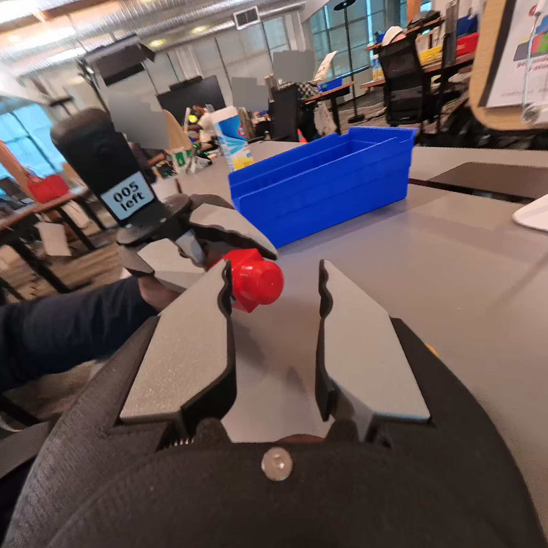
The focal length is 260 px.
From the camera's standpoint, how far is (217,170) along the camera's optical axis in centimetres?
128.3

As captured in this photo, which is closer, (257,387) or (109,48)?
(257,387)

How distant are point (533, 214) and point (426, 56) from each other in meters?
3.114

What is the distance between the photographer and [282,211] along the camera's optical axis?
39.5 centimetres

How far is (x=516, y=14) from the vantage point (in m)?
0.234

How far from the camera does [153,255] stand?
19.5 centimetres

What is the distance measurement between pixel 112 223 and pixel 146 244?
5.301 meters

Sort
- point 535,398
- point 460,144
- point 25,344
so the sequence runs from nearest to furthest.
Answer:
point 535,398
point 25,344
point 460,144

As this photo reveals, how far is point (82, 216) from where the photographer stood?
182.02 inches

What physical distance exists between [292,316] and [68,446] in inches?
9.71

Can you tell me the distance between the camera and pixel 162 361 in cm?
7.4

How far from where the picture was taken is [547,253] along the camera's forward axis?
0.254 metres

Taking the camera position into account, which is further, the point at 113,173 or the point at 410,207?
the point at 410,207

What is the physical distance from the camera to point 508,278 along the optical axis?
0.798 feet

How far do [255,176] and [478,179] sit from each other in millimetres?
398

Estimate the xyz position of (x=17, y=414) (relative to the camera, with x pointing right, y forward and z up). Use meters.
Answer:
(-0.715, 0.704, -0.391)

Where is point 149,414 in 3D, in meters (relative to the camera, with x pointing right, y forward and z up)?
(-0.030, 0.060, -0.034)
